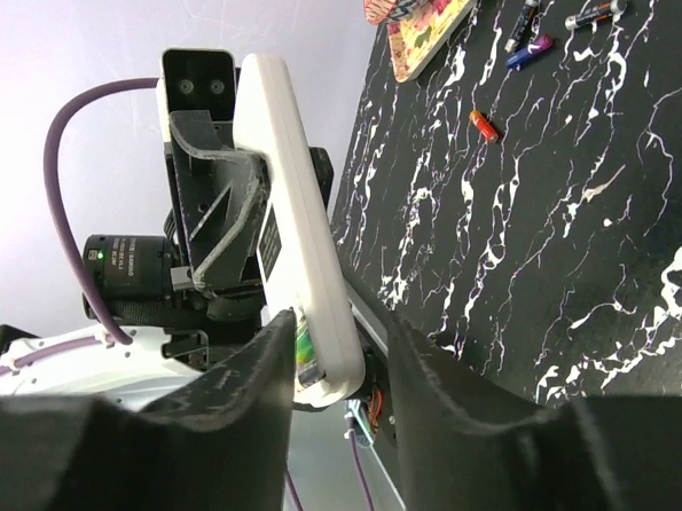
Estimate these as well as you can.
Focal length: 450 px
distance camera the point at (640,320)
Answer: 27.9 cm
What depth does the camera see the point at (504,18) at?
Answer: 41.7 cm
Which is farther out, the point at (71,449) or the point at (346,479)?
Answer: the point at (346,479)
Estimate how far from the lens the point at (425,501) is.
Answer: 8.0 cm
